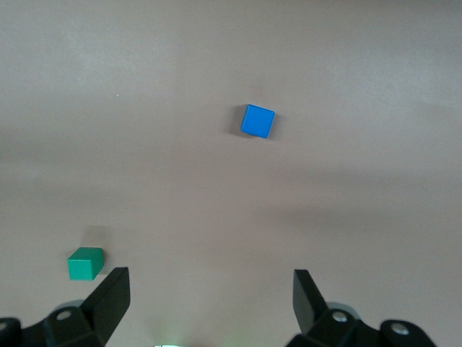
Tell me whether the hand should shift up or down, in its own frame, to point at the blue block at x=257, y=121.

up

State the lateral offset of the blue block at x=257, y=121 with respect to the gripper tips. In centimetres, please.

5.8 cm to the right

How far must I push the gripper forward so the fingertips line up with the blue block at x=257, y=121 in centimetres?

34.9 cm

